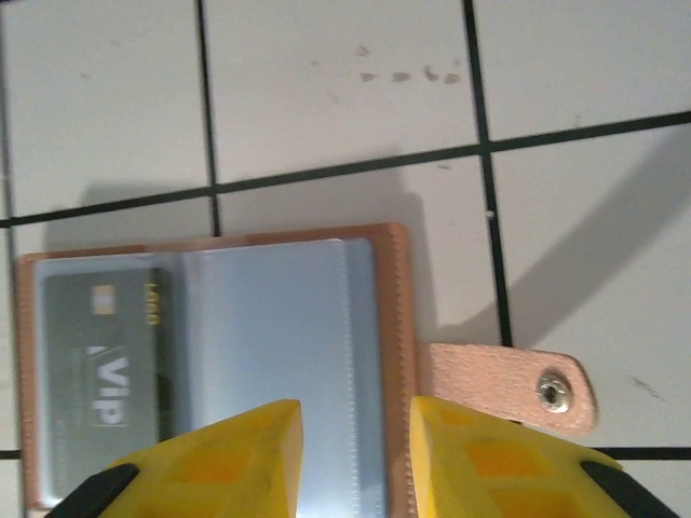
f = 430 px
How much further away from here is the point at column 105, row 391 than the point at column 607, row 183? The gap is 26 millimetres.
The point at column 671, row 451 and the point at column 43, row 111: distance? About 264 millimetres, straight-line.
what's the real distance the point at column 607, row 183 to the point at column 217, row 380 I get 147 millimetres.
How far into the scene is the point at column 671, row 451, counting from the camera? I'd estimate 126 millimetres.
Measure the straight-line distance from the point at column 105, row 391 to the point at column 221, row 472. It's about 112 millimetres.
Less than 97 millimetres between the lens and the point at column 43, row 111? nope
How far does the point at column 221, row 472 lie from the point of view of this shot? The camera is 71 millimetres from the point at column 221, row 472.
